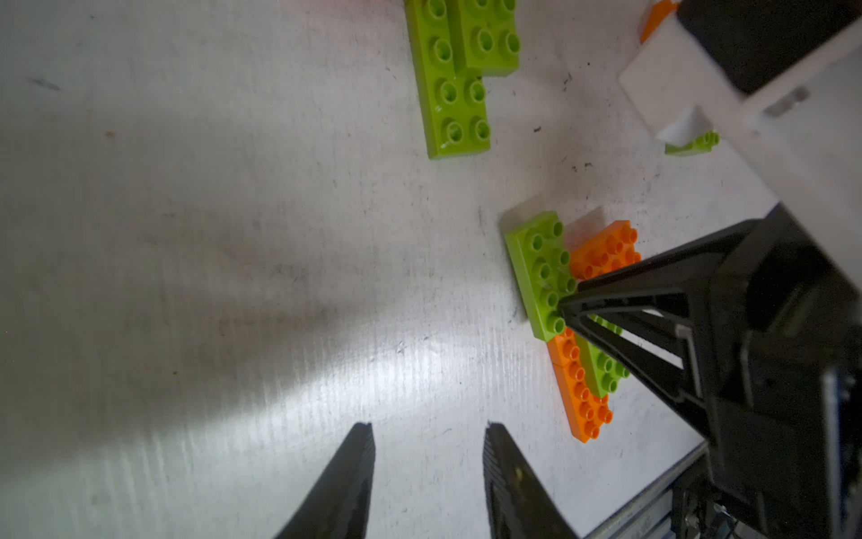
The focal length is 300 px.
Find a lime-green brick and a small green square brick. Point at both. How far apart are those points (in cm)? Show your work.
Lime-green brick: pixel (450, 88), depth ~ 13.6 cm
Small green square brick: pixel (534, 244), depth ~ 16.3 cm
Offset in the image plane ~ 7.9 cm
Depth offset = 16.3 - 13.6 = 2.7 cm
Distance = sqrt(offset in the image plane**2 + depth offset**2) = sqrt(7.9**2 + 2.7**2) = 8.3 cm
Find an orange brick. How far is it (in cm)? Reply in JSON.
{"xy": [588, 412], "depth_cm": 20.4}
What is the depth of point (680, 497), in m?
0.30
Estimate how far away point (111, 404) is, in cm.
10.1
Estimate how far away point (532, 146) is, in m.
0.18
